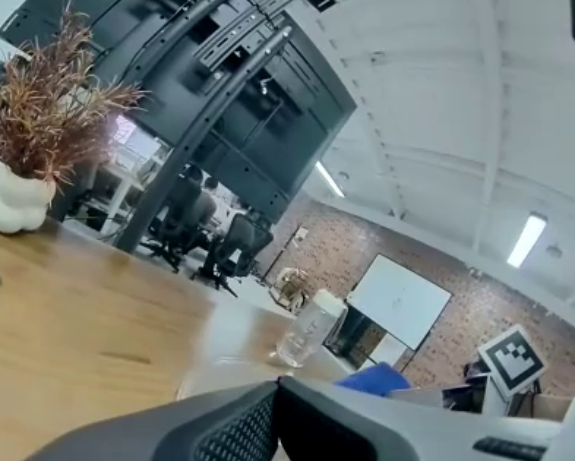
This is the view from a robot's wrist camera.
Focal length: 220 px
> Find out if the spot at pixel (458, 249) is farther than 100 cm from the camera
yes
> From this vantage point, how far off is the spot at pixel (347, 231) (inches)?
I'd say 170 in.
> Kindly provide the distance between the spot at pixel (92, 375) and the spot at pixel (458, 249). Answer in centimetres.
I get 426 cm.
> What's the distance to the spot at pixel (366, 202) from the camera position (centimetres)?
About 426 cm from the camera.
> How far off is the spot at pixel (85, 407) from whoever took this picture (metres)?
The spot at pixel (85, 407) sits about 0.09 m away.
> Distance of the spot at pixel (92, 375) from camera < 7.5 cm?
no
